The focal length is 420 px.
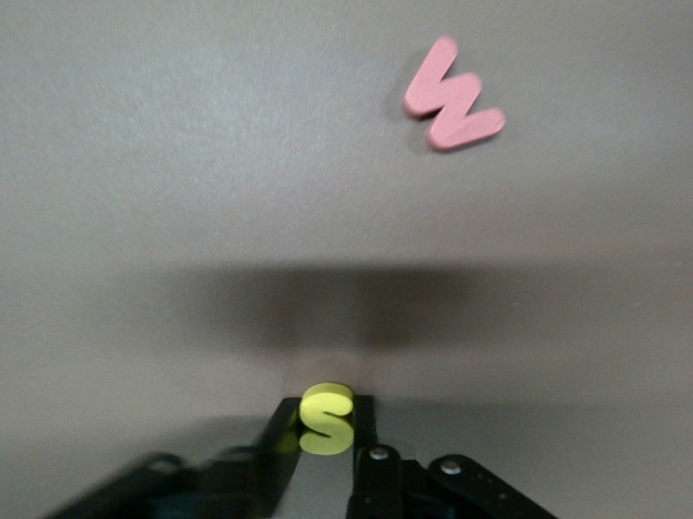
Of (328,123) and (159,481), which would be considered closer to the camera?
(159,481)

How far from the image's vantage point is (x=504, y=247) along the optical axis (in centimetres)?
15.2

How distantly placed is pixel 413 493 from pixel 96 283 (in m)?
0.12

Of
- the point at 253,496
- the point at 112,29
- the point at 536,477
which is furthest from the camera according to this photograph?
the point at 536,477

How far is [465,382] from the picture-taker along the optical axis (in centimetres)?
15.9

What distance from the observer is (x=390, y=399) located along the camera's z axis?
0.515 ft

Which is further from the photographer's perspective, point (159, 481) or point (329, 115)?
point (329, 115)

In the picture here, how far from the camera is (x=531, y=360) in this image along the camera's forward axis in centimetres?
15.9

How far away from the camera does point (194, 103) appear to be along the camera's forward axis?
13.7 cm

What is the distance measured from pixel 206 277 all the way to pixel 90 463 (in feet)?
0.27

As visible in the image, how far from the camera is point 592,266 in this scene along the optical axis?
15.6 cm

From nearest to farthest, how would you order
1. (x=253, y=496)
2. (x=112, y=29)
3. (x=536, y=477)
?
(x=253, y=496)
(x=112, y=29)
(x=536, y=477)

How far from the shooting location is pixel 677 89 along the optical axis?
149mm

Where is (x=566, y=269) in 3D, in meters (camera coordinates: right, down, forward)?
(0.081, 0.002, 0.155)

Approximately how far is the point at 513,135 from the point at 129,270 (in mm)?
141

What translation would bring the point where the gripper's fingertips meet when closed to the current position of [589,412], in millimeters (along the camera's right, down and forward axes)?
(105, -3, 0)

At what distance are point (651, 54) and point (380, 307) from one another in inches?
5.15

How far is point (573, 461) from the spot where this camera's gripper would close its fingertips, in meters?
0.10

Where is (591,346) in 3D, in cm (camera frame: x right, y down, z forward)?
(9.3, 3.2, 16.1)

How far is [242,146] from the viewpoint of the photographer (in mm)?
140

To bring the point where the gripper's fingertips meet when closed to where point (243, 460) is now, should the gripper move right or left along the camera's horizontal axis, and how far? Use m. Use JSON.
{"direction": "left", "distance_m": 0.019}

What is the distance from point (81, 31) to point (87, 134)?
0.03 metres

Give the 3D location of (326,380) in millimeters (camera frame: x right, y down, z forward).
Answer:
(-9, 43, 154)

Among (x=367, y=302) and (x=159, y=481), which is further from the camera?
(x=367, y=302)

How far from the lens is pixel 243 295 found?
147 mm

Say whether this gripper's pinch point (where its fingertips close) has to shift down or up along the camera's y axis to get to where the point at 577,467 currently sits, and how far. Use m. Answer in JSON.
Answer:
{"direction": "down", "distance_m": 0.020}

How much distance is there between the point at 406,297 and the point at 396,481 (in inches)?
2.56
